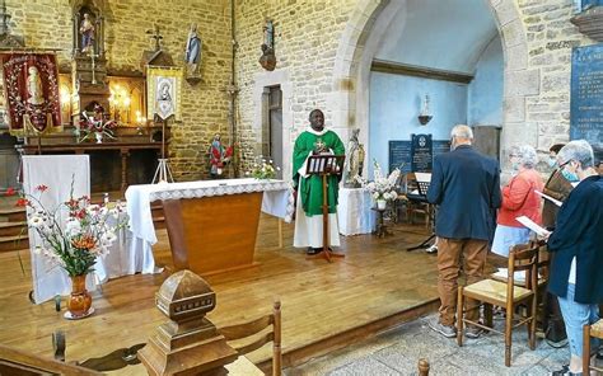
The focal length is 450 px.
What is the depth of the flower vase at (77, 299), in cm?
356.2
